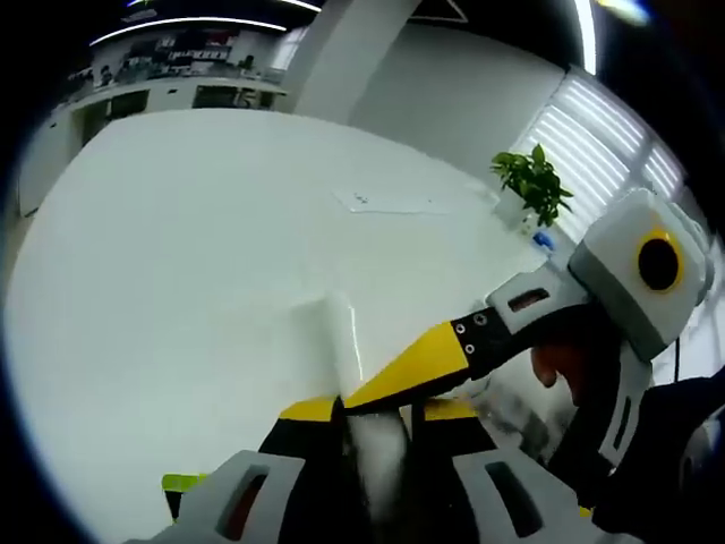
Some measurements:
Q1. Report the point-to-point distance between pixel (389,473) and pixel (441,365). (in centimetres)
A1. 4.7 cm

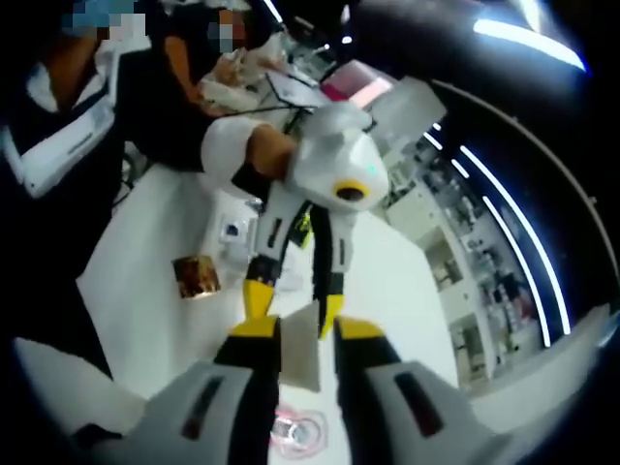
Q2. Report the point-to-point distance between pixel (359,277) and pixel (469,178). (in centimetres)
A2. 492.3 cm

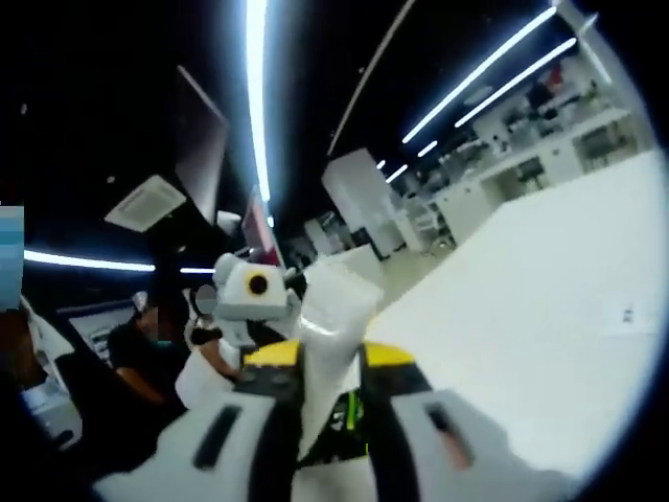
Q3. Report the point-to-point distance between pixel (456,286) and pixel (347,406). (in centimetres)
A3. 30.1 cm

